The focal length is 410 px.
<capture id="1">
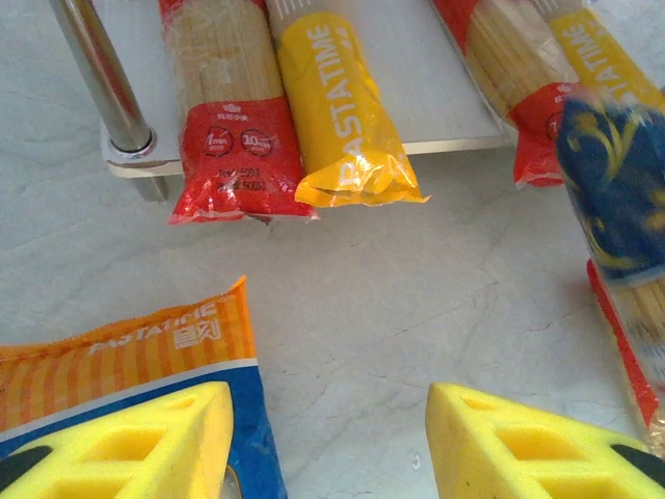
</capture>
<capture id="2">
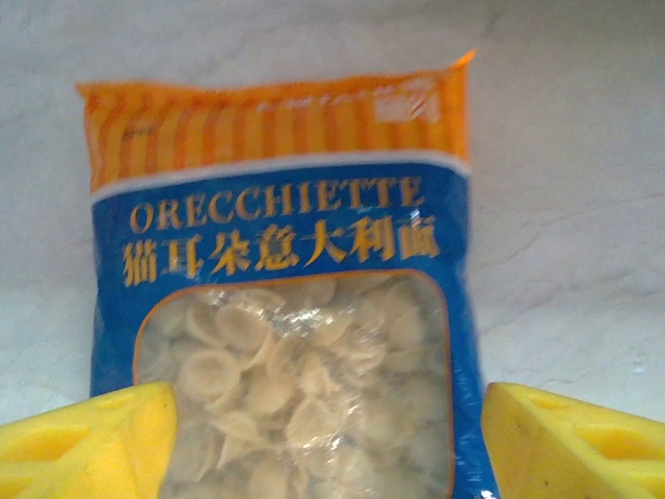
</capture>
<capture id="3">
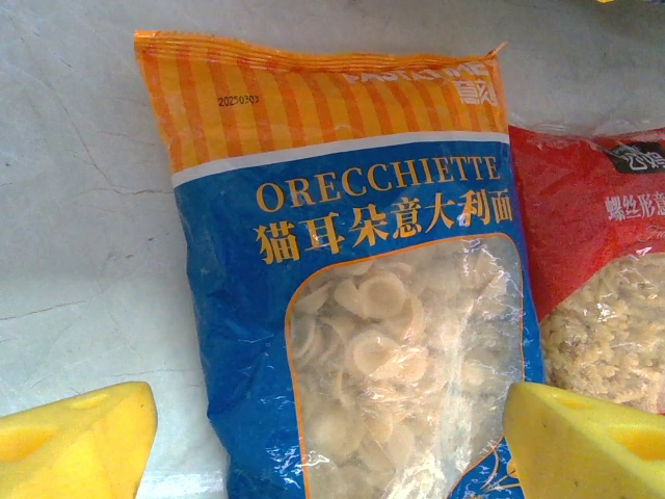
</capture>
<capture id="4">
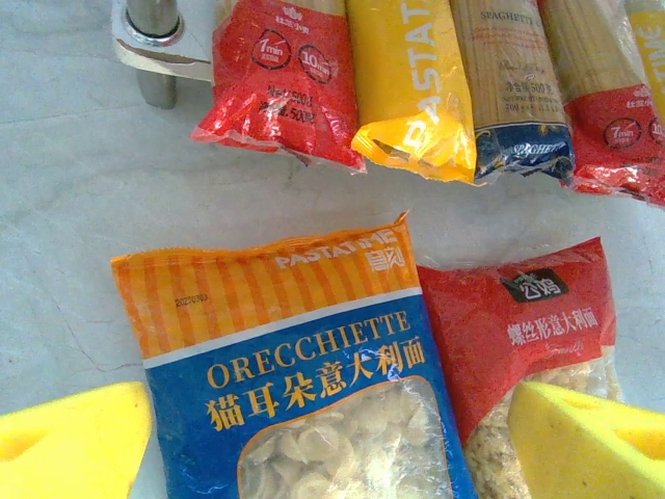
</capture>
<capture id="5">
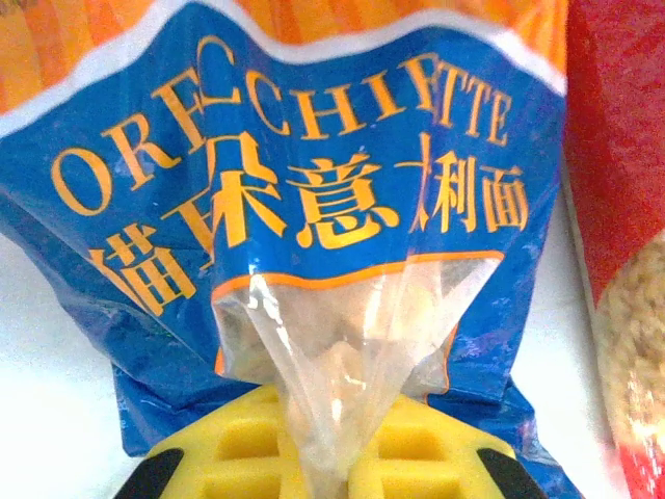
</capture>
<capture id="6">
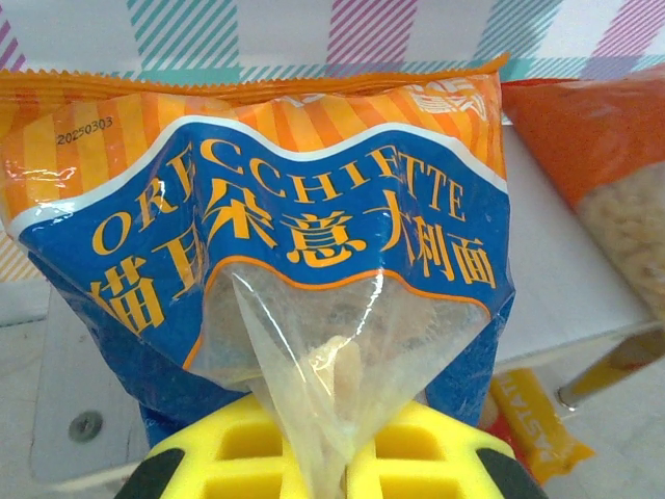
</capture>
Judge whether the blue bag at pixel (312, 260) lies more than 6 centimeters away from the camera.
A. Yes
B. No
A
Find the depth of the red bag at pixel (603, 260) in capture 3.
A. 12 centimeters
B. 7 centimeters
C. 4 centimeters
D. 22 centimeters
D
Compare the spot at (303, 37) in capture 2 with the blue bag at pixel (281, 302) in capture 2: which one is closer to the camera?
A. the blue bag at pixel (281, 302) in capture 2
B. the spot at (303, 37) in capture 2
A
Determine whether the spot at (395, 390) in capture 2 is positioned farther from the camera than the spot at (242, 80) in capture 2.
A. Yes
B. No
B
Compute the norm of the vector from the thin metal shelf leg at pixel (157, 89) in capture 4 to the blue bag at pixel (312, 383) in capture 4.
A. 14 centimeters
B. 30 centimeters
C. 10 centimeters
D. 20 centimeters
D
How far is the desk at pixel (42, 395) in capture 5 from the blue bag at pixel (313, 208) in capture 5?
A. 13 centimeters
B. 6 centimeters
A
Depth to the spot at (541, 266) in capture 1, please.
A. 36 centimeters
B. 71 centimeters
A
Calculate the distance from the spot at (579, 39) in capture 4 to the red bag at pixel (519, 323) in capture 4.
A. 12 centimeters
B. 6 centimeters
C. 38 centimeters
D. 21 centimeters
D
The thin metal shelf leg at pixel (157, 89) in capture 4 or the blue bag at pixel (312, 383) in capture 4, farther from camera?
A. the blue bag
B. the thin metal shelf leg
B
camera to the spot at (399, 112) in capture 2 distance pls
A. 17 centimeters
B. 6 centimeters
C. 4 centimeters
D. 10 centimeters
A
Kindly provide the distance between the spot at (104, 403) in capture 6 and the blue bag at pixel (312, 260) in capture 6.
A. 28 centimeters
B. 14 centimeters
B
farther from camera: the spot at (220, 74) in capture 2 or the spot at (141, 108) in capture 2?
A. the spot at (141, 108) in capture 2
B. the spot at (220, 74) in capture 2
B
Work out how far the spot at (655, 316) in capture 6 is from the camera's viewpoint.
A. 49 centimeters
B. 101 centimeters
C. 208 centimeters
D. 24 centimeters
D
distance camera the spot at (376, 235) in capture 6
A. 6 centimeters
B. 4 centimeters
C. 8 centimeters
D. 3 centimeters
C
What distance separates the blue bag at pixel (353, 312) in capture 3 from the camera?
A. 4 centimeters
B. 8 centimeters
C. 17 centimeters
C
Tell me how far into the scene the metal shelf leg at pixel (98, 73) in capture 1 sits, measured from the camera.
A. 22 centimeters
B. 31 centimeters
A
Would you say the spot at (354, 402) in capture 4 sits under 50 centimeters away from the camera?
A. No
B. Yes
B
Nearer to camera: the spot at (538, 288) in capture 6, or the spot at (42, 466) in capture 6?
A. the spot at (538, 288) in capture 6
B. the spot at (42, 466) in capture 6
B
